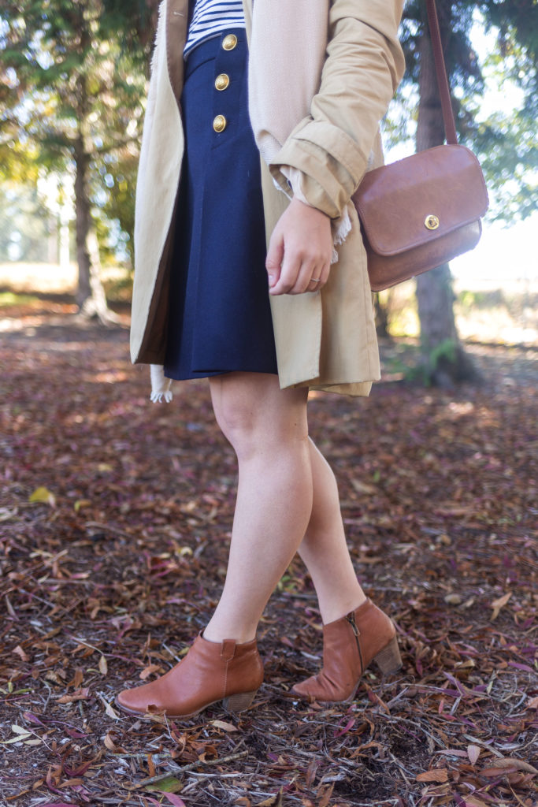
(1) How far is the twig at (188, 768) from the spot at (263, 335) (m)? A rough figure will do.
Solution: I get 0.64 m.
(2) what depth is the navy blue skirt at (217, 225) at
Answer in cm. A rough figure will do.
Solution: I'd say 149 cm.
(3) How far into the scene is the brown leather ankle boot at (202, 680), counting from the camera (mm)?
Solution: I'd estimate 1578 mm.
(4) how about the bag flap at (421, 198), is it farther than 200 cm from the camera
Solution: No.
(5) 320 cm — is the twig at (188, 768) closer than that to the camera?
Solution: Yes.
